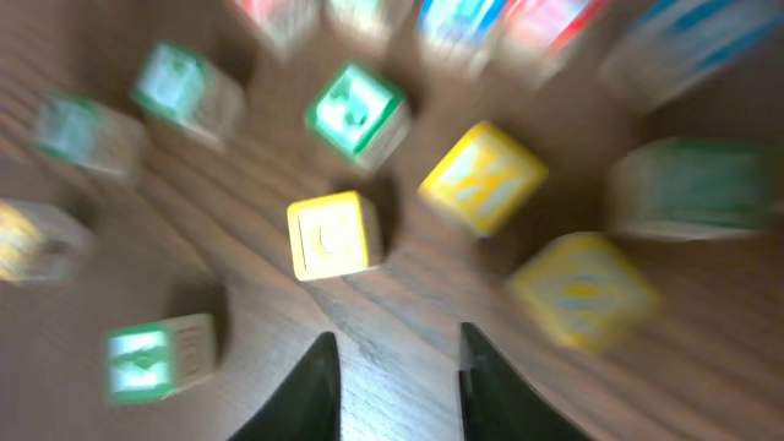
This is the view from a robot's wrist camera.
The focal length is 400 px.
To close up the packing gap between the gripper and the yellow-framed cube seen at (586, 294), which direction should the yellow-framed cube seen at (586, 294) be pushed, as seen from the camera, right or left?
Answer:
left
Suppose this photo were printed on window glass so it reads correctly from indoors. Seen from indoors, is the yellow cube seen at (488, 175) to the left or right of the green-edged cube seen at (358, 116)?
Answer:
right
If the yellow cube seen at (488, 175) got shoved toward the green-edged cube seen at (358, 116), would it move to the right from the camera's view?
Answer:
no
Sliding the camera sideways to get the yellow-framed cube seen at (586, 294) out of the shot quickest, which way should it move, right or left?
Answer:
left
